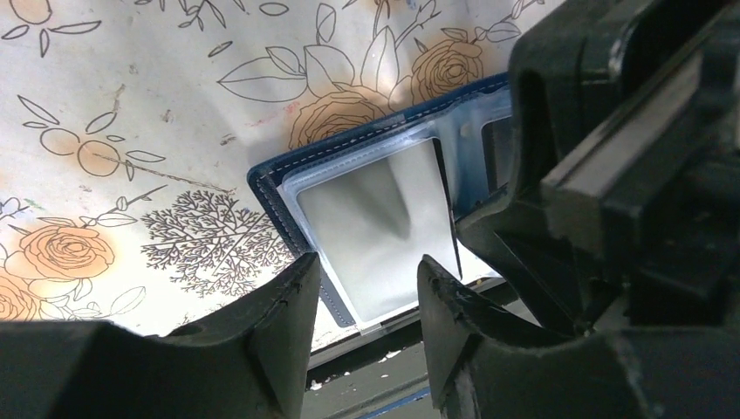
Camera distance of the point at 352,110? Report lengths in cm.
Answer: 12.6 centimetres.
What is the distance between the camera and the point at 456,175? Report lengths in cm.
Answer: 14.6 centimetres.
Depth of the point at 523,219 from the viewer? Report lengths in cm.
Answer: 11.0 centimetres.
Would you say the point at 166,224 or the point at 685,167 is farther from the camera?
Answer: The point at 166,224.
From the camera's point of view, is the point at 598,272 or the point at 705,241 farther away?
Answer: The point at 598,272.
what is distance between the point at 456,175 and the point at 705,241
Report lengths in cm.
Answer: 11.0 centimetres.
